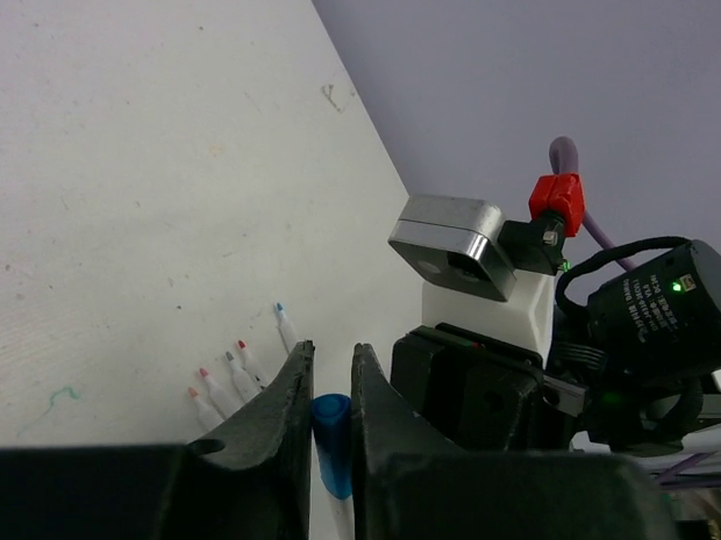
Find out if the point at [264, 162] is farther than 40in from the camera No.
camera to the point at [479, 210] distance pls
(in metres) 0.157
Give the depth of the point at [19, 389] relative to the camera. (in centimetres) 24.8
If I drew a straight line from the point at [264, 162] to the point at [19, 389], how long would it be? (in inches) 12.0
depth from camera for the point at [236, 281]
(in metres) 0.393
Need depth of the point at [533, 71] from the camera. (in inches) 25.0
